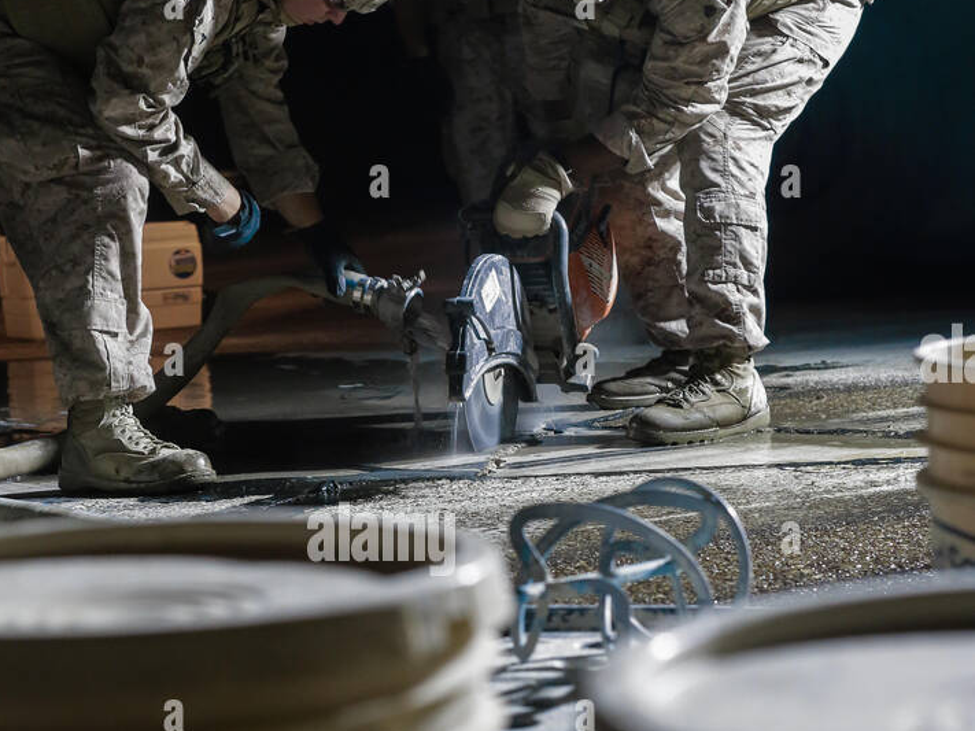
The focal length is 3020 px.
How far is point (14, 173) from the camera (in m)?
4.902
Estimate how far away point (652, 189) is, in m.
5.294
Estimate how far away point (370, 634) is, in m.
2.381
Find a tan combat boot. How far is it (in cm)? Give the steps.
Location: (124, 453)
Edge pixels: (65, 436), (213, 476)
Size in the image = sqrt((213 - 65)^2 + (476 - 436)^2) = 153 px
Physical size: about 25.2 cm
Depth = focal length * physical size / size in the image = 3020 * 25.2 / 153 = 497.4 cm
